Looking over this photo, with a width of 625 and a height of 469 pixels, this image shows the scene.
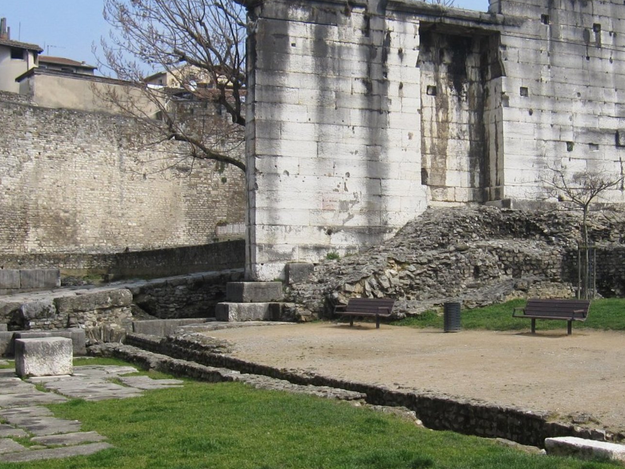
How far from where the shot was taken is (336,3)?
20.0 m

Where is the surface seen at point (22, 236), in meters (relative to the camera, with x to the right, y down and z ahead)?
(-10.48, 0.07, 35.36)

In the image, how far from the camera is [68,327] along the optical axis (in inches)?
722

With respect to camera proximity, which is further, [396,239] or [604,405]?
[396,239]

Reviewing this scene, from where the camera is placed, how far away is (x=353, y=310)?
16925 millimetres

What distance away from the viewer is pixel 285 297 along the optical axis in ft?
61.7

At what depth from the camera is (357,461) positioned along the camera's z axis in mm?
6335

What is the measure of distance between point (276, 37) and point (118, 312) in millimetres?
6456

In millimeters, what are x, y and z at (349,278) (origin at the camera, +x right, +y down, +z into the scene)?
(720, 839, 18177)

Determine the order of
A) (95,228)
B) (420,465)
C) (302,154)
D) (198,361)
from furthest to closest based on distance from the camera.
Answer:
1. (95,228)
2. (302,154)
3. (198,361)
4. (420,465)

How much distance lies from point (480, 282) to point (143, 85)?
11.9 m

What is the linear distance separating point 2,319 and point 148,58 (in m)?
9.84

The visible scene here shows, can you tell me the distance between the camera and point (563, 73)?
22098mm

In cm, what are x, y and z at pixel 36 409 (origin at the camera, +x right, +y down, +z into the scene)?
(-259, 166, 921)

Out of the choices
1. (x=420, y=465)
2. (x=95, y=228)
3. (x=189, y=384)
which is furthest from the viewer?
(x=95, y=228)

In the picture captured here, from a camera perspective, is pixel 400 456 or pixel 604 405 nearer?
pixel 400 456

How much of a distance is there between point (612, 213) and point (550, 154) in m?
2.06

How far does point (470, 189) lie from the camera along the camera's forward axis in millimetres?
21790

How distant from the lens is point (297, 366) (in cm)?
1159

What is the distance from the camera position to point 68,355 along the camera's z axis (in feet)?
40.8

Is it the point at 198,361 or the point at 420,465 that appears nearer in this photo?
the point at 420,465

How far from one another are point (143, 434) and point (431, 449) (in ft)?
7.63

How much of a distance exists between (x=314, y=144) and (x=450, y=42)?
15.2 ft
